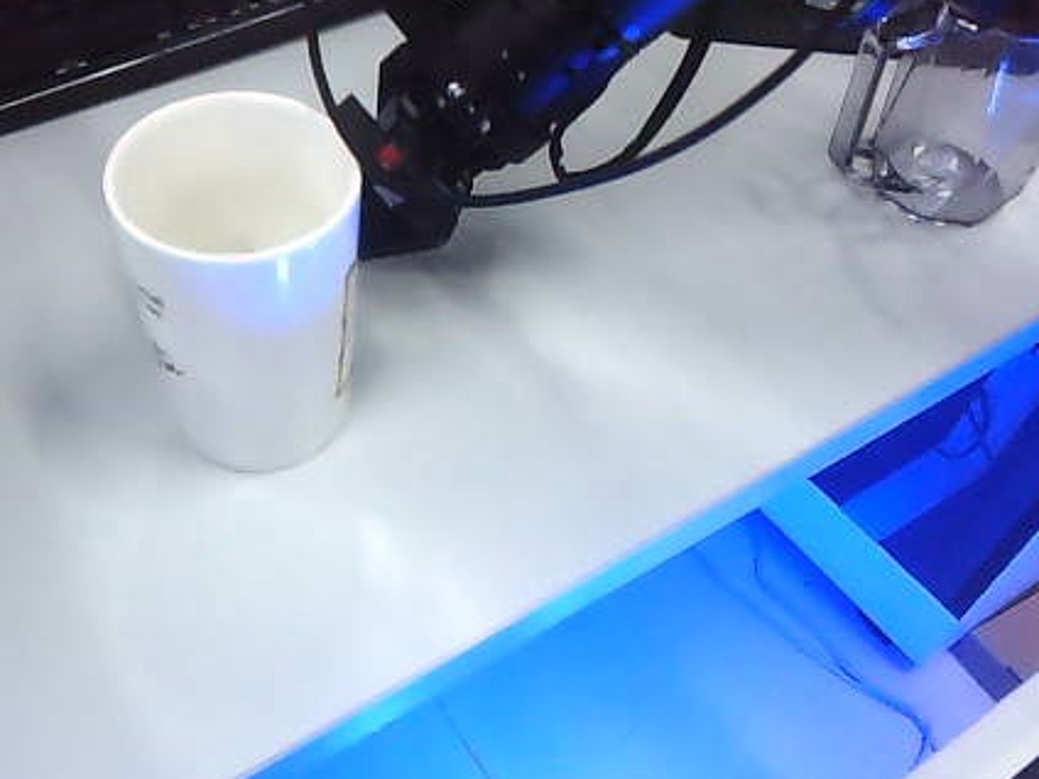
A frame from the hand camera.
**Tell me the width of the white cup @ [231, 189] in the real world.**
I'd say 8cm.

